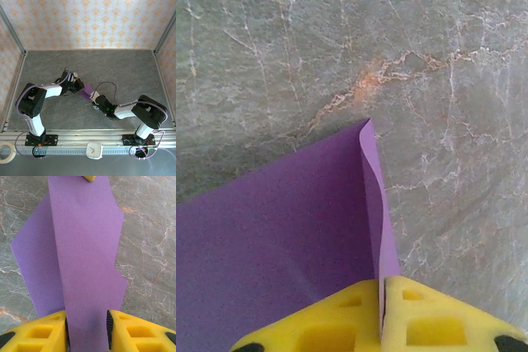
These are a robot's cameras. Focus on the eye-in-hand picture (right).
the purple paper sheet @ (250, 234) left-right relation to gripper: left
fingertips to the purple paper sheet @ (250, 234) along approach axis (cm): 1.7
